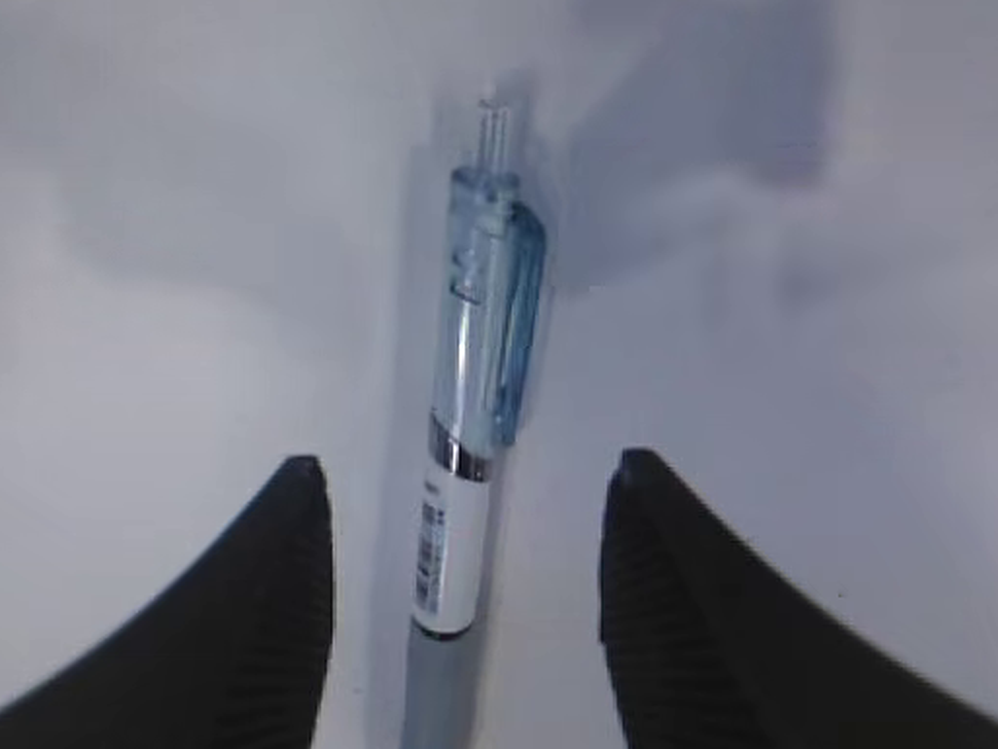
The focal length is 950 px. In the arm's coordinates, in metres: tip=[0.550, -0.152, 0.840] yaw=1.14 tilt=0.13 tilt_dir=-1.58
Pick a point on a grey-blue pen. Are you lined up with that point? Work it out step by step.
Grey-blue pen: at (497, 238)
Going straight down, the gripper lands at: (481, 327)
Offset right in the picture ≈ 0.002 m
Offset up in the picture ≈ 0.015 m
Picture right, in the arm's axes = (cos(yaw), sin(yaw)) = (cos(1.14), sin(1.14)) = (0.418, 0.909)
Picture up, in the arm's axes = (-sin(yaw), cos(yaw)) = (-0.909, 0.418)
Move = offset right · picture right + offset up · picture up = 0.002 · (0.418, 0.909) + 0.015 · (-0.909, 0.418) = (-0.013, 0.008) m
Goal = tip + move = (0.550, -0.152) + (-0.013, 0.008) = (0.537, -0.144) m
Distance to move = √((-0.013)² + 0.008²) = 0.015 m
Lined up (within 0.02 m)? 0.015 < 0.02, so yes
